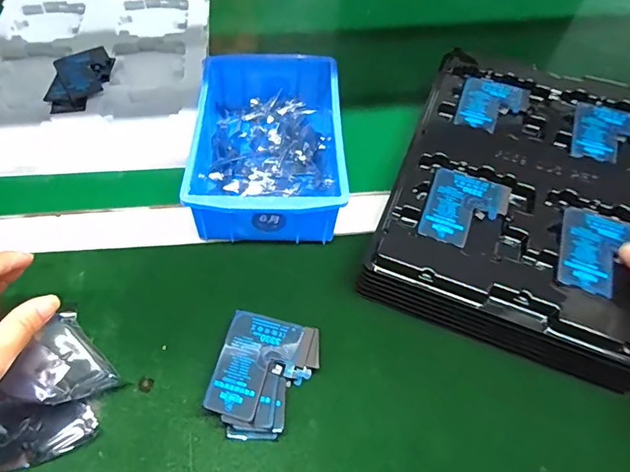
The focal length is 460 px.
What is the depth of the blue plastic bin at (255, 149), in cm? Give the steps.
Endpoints: (264, 55), (264, 241)
Real span ≈ 17.5 cm
Span in the image = 241 - 55 = 186 px
Depth = focal length * real span / span in the image = 460 * 17.5 / 186 = 43.3 cm
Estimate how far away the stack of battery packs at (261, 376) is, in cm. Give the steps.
Endpoints: (283, 321), (240, 440)
Real span ≈ 9.1 cm
Span in the image = sqrt((283 - 240)^2 + (440 - 321)^2) = 127 px
Depth = focal length * real span / span in the image = 460 * 9.1 / 127 = 33.0 cm
